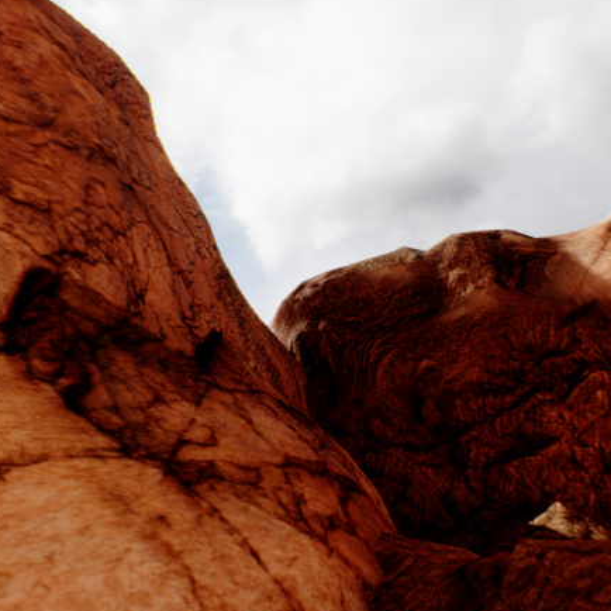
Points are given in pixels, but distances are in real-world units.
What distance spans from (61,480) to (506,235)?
1683cm

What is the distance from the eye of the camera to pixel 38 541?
3.28 m

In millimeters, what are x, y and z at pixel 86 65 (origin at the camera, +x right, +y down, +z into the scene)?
(-4618, -5076, 9981)

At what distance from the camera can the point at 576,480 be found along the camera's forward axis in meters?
12.1

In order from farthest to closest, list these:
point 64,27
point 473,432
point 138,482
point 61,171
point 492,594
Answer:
point 473,432 > point 64,27 > point 61,171 > point 138,482 > point 492,594

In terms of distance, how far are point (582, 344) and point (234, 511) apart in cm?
1258

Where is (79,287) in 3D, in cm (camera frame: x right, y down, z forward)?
(-300, -22, 620)

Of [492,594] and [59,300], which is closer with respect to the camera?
[492,594]

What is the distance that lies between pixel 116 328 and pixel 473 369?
36.6 ft

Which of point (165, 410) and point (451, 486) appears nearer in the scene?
point (165, 410)

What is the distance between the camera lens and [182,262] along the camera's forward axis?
982cm

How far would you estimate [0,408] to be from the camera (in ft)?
13.7

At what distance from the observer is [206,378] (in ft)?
22.8

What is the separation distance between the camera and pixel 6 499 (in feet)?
11.3

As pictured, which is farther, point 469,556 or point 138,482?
point 469,556

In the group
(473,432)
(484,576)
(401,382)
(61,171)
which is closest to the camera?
(484,576)

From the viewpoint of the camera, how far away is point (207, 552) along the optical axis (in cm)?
377

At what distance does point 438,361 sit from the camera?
1465cm

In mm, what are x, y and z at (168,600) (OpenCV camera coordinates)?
(-1002, 2176, 3318)

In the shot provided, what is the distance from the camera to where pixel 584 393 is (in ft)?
40.8

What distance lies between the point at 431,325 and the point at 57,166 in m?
12.3

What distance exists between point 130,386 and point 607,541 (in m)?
4.94

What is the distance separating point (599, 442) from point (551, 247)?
23.3 ft
